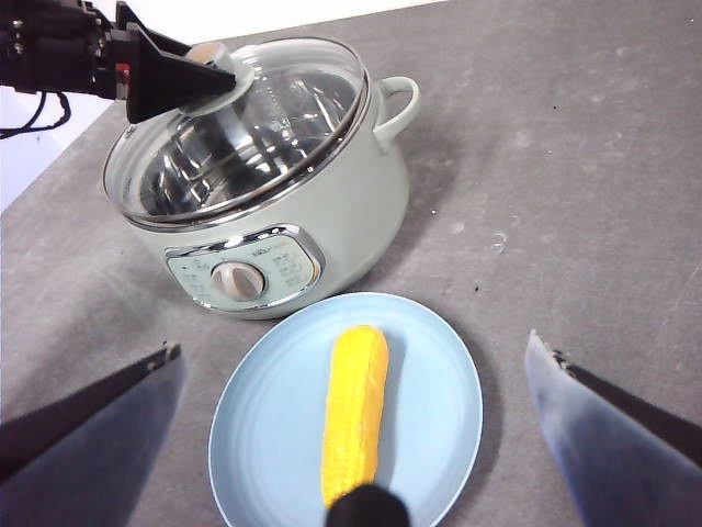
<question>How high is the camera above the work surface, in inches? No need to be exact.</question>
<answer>13 in</answer>
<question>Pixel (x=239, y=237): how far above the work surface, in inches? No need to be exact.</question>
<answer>5 in</answer>
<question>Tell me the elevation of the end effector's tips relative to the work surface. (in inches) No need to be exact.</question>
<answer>9 in</answer>
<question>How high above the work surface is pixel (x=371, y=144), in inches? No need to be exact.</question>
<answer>4 in</answer>
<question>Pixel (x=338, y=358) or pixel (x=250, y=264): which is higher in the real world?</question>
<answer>pixel (x=250, y=264)</answer>
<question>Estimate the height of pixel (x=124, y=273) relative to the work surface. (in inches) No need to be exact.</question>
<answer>0 in</answer>
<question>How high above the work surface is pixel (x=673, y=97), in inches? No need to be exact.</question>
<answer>0 in</answer>
